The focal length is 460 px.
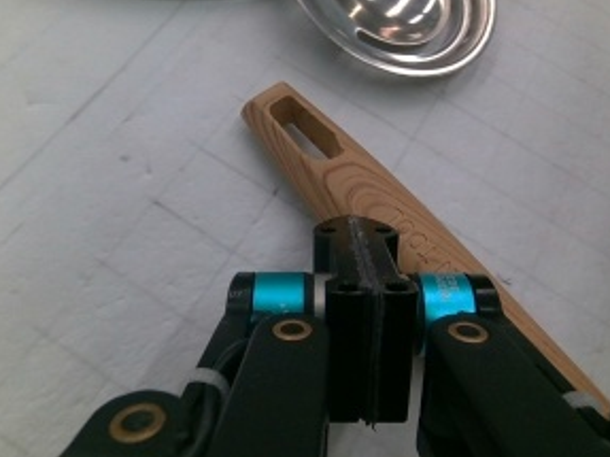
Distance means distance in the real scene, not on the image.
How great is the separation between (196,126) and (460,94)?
0.083 m

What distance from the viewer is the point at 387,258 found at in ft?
0.268

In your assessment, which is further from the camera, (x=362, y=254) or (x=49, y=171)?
(x=49, y=171)

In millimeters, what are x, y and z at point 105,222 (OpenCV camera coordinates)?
(-49, -2, 113)

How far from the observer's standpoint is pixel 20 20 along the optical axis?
0.131 m

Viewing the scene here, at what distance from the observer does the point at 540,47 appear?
160mm

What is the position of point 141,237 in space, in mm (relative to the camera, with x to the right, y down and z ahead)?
(-40, 2, 114)

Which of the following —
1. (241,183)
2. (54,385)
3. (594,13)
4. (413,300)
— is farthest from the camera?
(594,13)

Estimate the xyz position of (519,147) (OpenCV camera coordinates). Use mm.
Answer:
(66, -25, 143)

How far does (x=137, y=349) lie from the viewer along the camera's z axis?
104mm

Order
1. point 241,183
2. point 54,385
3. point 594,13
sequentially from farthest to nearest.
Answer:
1. point 594,13
2. point 241,183
3. point 54,385

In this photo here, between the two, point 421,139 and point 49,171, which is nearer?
point 49,171

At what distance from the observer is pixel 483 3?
0.151 meters

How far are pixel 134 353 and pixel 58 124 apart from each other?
2.52 inches

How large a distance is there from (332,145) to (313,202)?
0.016m

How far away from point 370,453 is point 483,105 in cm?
10.8

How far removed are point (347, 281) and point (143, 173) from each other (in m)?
0.070

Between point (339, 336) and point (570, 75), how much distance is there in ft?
0.457

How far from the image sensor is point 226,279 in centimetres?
11.3

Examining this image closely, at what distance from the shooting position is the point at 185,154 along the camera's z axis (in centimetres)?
12.4

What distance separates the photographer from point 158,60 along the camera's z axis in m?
0.134

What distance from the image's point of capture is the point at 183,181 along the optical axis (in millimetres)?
121
